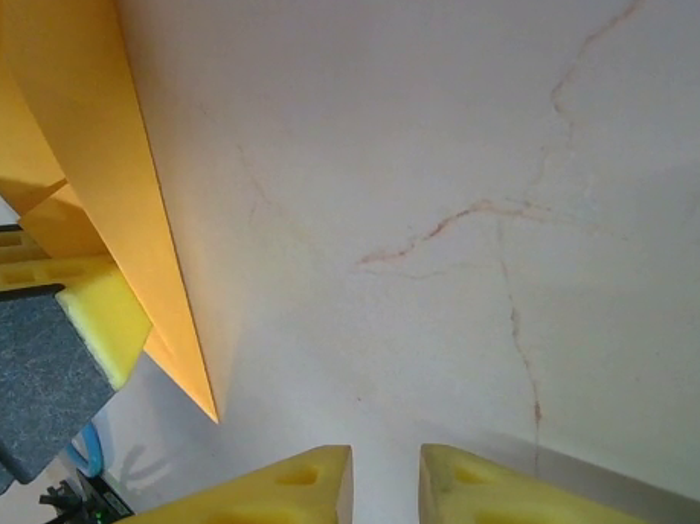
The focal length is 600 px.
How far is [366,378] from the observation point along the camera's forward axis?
0.13 metres

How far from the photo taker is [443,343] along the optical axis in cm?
11.0

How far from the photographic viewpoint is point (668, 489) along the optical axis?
8.2 centimetres

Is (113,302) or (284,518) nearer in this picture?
(284,518)

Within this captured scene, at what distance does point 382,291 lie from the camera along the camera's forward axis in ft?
0.39

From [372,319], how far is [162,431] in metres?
0.21

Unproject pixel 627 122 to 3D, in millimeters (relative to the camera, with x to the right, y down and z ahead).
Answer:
(33, -17, 70)

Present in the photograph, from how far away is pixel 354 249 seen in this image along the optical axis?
121 mm

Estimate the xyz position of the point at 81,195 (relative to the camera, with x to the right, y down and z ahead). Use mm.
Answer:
(-71, -17, 160)

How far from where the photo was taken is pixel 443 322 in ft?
0.35

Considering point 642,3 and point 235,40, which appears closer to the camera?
point 642,3

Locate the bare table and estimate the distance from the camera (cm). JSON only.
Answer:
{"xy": [580, 124], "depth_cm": 7.5}

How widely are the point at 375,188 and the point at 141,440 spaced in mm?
281

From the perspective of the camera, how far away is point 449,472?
0.261 ft

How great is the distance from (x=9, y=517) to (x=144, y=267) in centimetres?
61.0

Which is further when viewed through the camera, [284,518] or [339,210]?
[339,210]

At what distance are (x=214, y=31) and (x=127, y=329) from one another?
9.0cm

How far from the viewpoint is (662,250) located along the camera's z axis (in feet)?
0.23
